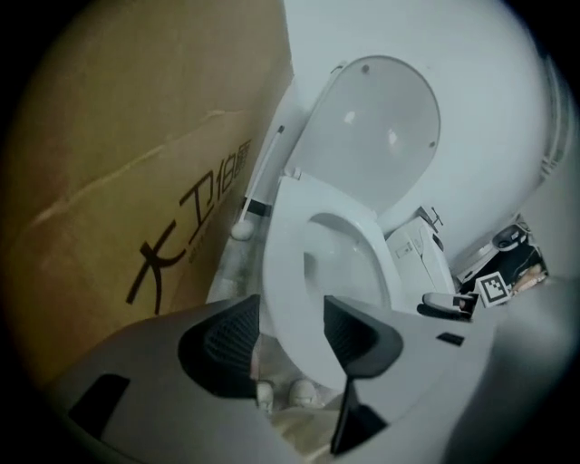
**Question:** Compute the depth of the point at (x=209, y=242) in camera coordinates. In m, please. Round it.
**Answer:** roughly 0.27 m

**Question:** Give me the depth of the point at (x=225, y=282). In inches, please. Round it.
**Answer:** roughly 21 in

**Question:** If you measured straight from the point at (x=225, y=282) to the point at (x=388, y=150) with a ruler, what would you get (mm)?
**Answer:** roughly 726 mm

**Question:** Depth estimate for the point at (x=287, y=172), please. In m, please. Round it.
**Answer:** roughly 0.34 m

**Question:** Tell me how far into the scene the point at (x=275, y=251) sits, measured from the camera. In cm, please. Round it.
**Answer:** roughly 21 cm

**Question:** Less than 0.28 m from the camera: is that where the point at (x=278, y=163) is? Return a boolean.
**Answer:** false

